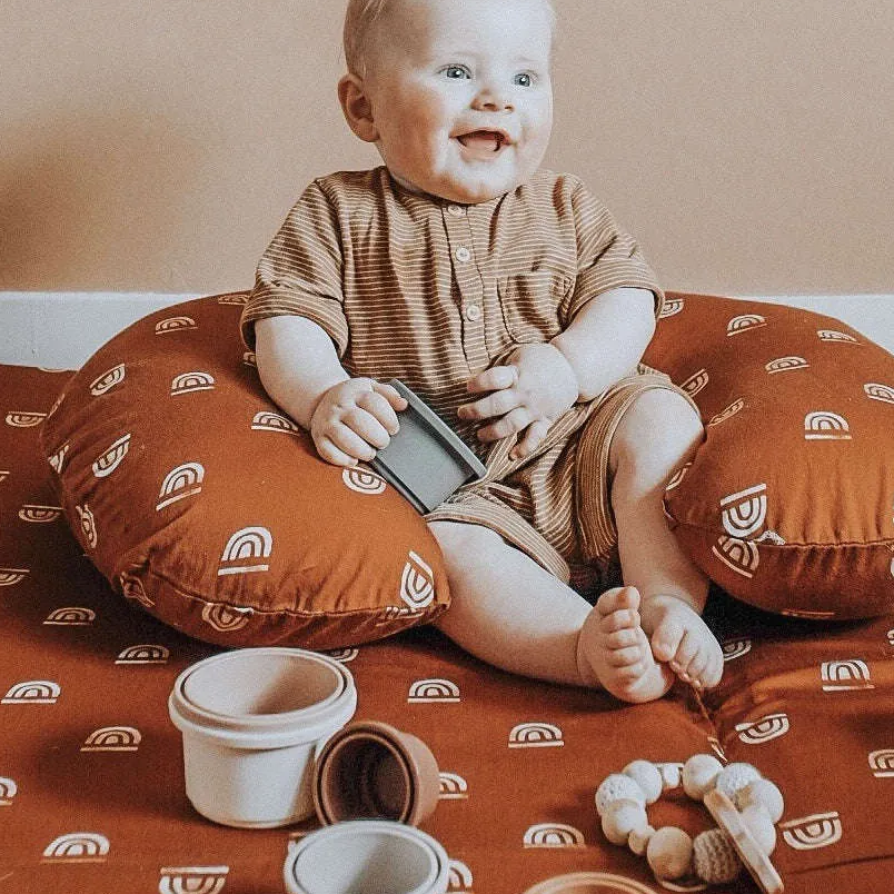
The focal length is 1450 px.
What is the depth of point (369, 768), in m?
0.907
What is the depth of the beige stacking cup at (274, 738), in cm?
90.5
